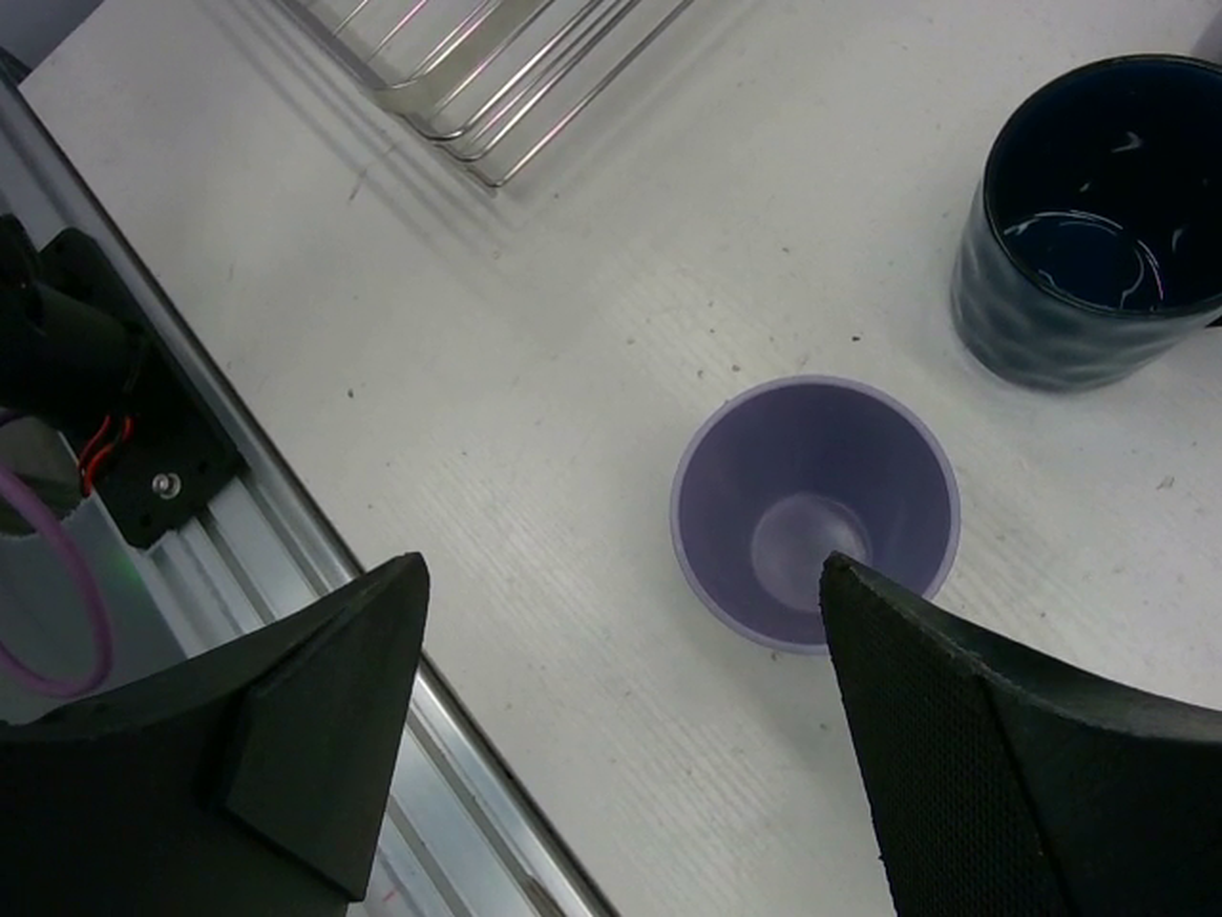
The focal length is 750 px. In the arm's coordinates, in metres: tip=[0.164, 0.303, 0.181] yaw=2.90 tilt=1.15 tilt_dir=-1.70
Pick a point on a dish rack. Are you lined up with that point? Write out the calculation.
Dish rack: at (447, 90)
Where the gripper would land, going straight down: (724, 617)
Offset right in the picture: about -0.083 m
Offset up in the picture: about 0.185 m
Picture right, in the arm's axes = (cos(yaw), sin(yaw)) = (cos(2.90), sin(2.90)) = (-0.971, 0.239)
Picture up, in the arm's axes = (-sin(yaw), cos(yaw)) = (-0.239, -0.971)
Move = offset right * picture right + offset up * picture up = -0.083 * (-0.971, 0.239) + 0.185 * (-0.239, -0.971) = (0.036, -0.199) m
Target = tip + move = (0.164, 0.303) + (0.036, -0.199) = (0.200, 0.104) m
Length of the move = sqrt(0.036^2 + (-0.199)^2) = 0.202 m
Lined up (within 0.02 m)? 0.202 >= 0.02, so no
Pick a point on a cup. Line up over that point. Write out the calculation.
Cup: at (812, 467)
Where the gripper would land, going straight down: (724, 617)
Offset right in the picture: about 0.038 m
Offset up in the picture: about 0.053 m
Picture right, in the arm's axes = (cos(yaw), sin(yaw)) = (cos(2.90), sin(2.90)) = (-0.971, 0.239)
Picture up, in the arm's axes = (-sin(yaw), cos(yaw)) = (-0.239, -0.971)
Move = offset right * picture right + offset up * picture up = 0.038 * (-0.971, 0.239) + 0.053 * (-0.239, -0.971) = (-0.050, -0.042) m
Target = tip + move = (0.164, 0.303) + (-0.050, -0.042) = (0.114, 0.261) m
Length of the move = sqrt((-0.050)^2 + (-0.042)^2) = 0.065 m
Lined up to begin with (within 0.02 m)? 0.065 >= 0.02, so no
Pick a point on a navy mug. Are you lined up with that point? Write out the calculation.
Navy mug: at (1089, 268)
Where the gripper would land, going straight down: (724, 617)
Offset right in the picture: about 0.152 m
Offset up in the picture: about 0.133 m
Picture right, in the arm's axes = (cos(yaw), sin(yaw)) = (cos(2.90), sin(2.90)) = (-0.971, 0.239)
Picture up, in the arm's axes = (-sin(yaw), cos(yaw)) = (-0.239, -0.971)
Move = offset right * picture right + offset up * picture up = 0.152 * (-0.971, 0.239) + 0.133 * (-0.239, -0.971) = (-0.179, -0.093) m
Target = tip + move = (0.164, 0.303) + (-0.179, -0.093) = (-0.015, 0.210) m
Length of the move = sqrt((-0.179)^2 + (-0.093)^2) = 0.202 m
Lined up (within 0.02 m)? 0.202 >= 0.02, so no
